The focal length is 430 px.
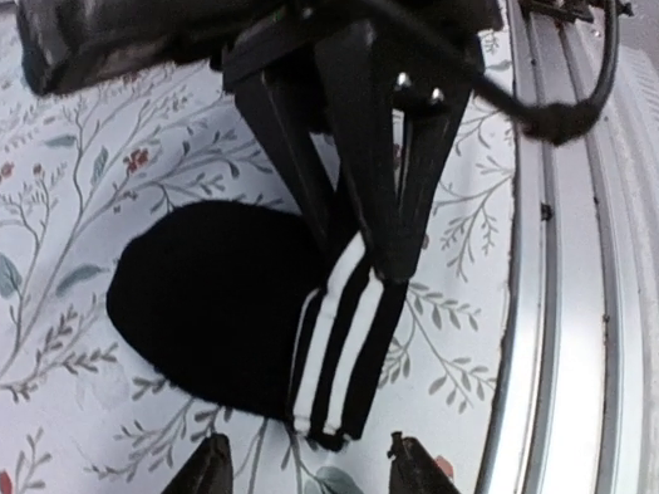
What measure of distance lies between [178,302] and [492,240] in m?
0.13

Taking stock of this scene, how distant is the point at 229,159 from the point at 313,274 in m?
0.08

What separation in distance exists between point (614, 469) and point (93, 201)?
0.25 meters

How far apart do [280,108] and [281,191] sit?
0.06 m

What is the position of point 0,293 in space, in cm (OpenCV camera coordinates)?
(-15.1, 2.2, 15.6)

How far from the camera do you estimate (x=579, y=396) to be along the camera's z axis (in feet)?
0.43

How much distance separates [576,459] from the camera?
11.7 centimetres

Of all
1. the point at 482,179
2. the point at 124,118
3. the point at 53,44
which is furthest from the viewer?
the point at 124,118

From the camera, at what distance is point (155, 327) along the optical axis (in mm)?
147

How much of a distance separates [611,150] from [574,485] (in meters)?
0.18

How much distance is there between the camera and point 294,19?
0.395 ft

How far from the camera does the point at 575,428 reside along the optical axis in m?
0.12

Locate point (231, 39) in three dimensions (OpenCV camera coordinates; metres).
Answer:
(-0.024, -0.053, 0.098)

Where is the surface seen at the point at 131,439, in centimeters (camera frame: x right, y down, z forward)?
(-6.6, 6.6, 12.5)

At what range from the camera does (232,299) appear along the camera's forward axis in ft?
0.50

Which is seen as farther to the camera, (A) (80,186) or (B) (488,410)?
(A) (80,186)

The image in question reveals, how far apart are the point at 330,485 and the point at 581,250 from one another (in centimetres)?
13.8

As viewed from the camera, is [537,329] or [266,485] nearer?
[266,485]

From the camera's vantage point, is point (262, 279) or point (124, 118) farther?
point (124, 118)

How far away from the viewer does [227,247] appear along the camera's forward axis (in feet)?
0.55

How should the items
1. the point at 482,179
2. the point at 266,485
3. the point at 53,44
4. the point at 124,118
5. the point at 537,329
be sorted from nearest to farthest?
1. the point at 53,44
2. the point at 266,485
3. the point at 537,329
4. the point at 482,179
5. the point at 124,118

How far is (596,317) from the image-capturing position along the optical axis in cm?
14.7

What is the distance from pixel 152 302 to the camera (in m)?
0.15
